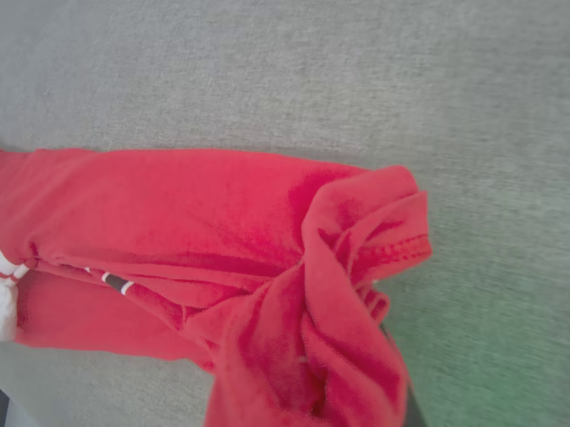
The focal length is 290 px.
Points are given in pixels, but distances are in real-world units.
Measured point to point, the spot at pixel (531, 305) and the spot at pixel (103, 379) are 24.2 centimetres apart.
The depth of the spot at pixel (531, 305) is 9.3 centimetres.
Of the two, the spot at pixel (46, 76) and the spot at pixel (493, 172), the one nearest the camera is the spot at pixel (493, 172).
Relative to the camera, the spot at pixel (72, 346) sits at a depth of 19.5 centimetres.
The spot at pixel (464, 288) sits 10.3 centimetres from the camera.
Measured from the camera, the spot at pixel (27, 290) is 21.6 centimetres away.
